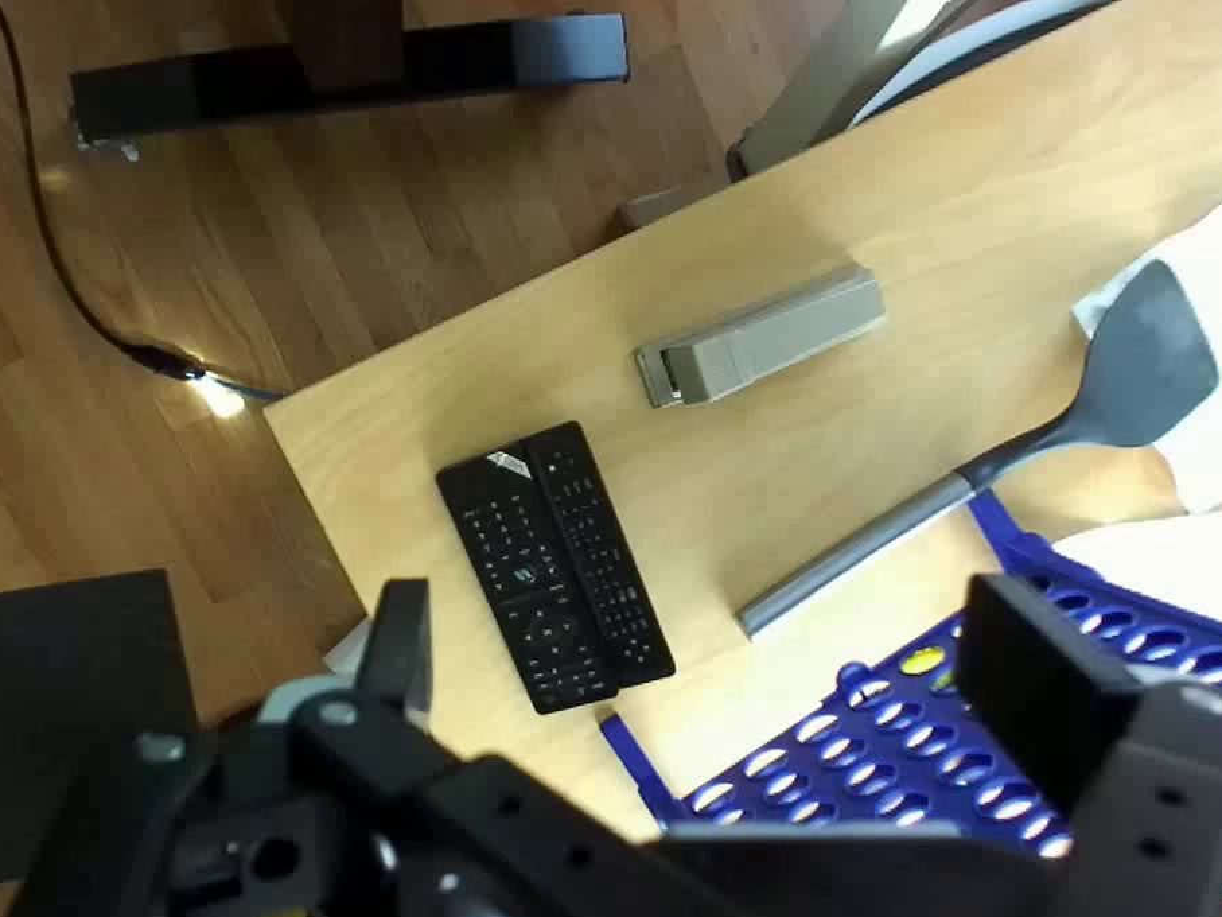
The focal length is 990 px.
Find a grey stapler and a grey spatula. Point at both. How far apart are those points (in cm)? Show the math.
Grey stapler: at (708, 361), depth ≈ 50.9 cm
Grey spatula: at (1151, 375), depth ≈ 58.3 cm
Difference across the image ≈ 27.5 cm
Depth difference = 58.3 - 50.9 = 7.4 cm
Total distance = √(difference across the image² + depth difference²) = √(27.5² + 7.4²) = 28.5 cm
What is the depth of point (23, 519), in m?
1.274
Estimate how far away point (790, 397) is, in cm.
58.2
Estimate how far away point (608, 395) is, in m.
0.568
